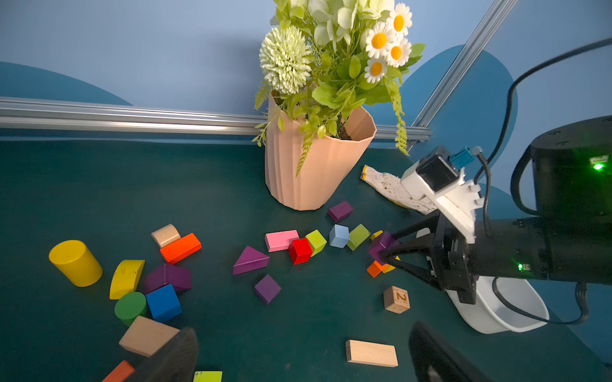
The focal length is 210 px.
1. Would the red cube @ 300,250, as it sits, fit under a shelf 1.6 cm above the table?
no
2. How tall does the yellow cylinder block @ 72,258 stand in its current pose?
5.6 cm
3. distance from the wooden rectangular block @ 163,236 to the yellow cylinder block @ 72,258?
9.5 cm
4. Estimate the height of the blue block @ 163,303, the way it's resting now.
3.0 cm
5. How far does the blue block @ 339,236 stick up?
3.1 cm
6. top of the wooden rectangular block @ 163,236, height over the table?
1.7 cm
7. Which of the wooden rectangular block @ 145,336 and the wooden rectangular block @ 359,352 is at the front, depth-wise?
the wooden rectangular block @ 145,336
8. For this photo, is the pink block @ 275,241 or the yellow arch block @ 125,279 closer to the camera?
the yellow arch block
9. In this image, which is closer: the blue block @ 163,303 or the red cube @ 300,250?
the blue block
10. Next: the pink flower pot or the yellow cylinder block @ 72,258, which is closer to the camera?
the yellow cylinder block
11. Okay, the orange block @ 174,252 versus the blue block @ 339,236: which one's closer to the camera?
the orange block
